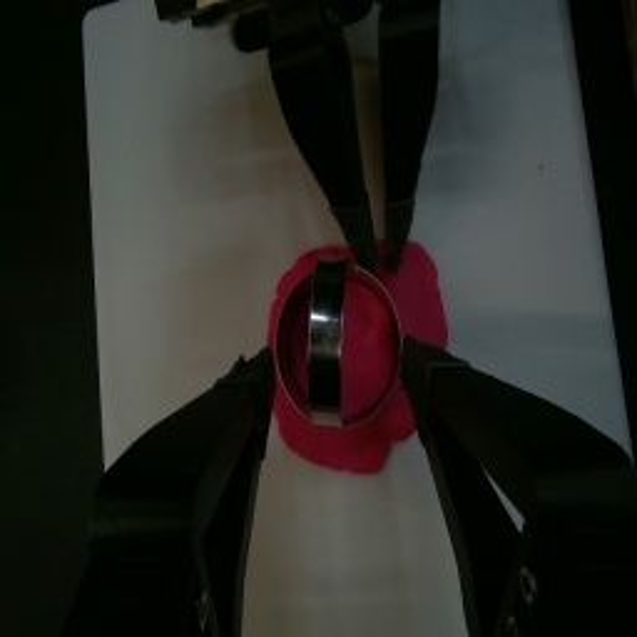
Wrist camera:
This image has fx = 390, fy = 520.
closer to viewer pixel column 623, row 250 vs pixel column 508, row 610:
pixel column 508, row 610
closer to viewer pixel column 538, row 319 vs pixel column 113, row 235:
pixel column 538, row 319
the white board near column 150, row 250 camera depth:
23 cm
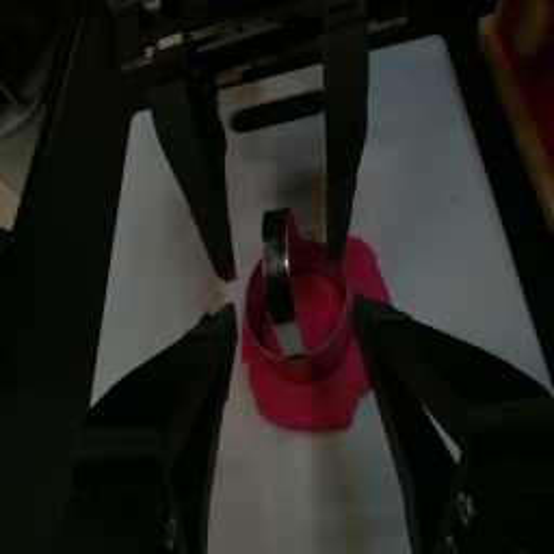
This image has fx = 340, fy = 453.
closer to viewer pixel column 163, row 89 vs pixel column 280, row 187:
pixel column 163, row 89
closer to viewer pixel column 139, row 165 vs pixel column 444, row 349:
pixel column 444, row 349
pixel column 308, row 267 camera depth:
22 cm
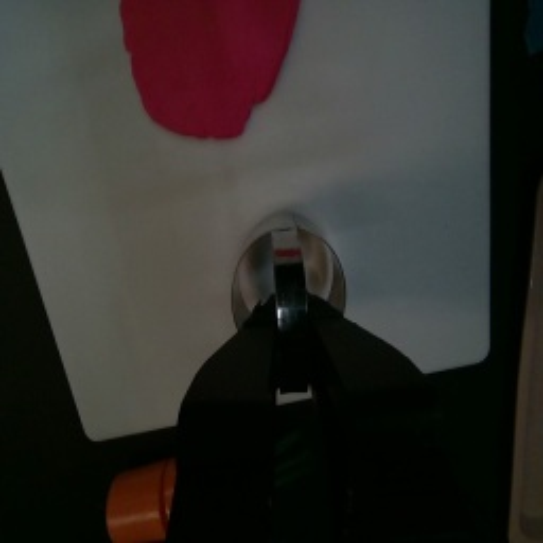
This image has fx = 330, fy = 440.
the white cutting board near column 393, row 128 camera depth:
19 cm
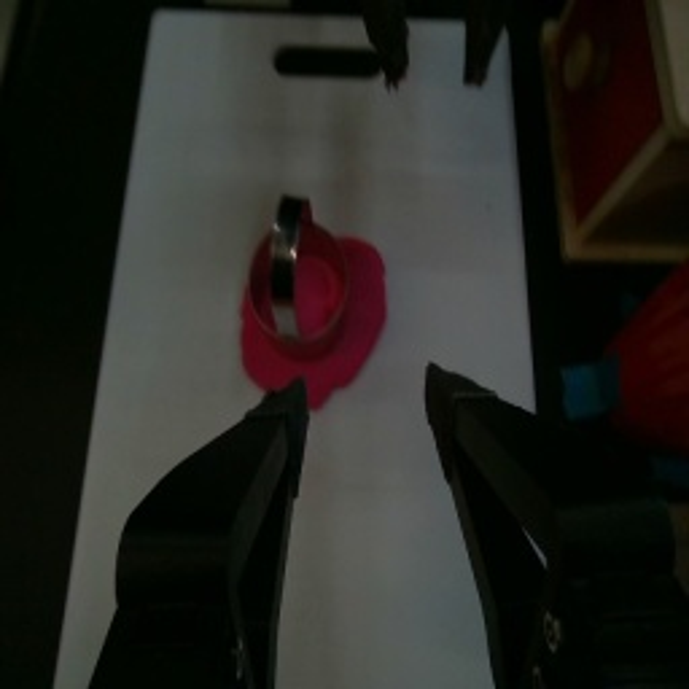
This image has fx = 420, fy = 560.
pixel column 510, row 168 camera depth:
29 cm
